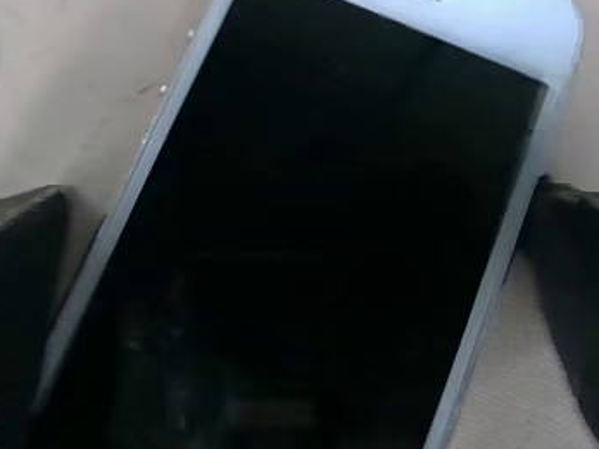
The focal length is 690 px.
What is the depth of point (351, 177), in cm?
9.5
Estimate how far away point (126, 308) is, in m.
0.09
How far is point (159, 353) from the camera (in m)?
0.09
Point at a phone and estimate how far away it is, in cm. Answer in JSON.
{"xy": [327, 263], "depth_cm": 9.1}
